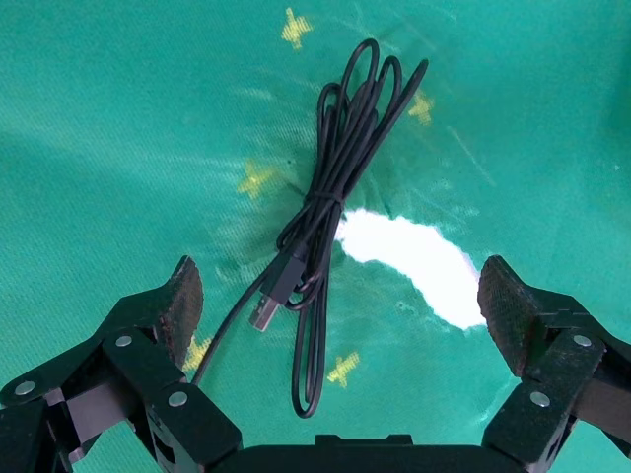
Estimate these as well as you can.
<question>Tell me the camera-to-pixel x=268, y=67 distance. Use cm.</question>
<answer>19</answer>
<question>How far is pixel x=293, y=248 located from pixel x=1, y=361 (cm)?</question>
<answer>12</answer>
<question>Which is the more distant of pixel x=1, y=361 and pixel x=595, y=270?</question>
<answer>pixel x=595, y=270</answer>
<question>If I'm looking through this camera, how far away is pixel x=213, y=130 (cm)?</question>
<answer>19</answer>
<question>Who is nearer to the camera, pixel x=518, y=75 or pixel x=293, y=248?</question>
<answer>pixel x=293, y=248</answer>
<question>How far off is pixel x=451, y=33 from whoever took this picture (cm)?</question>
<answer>22</answer>
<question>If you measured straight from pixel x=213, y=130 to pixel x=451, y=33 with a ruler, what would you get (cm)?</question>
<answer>13</answer>
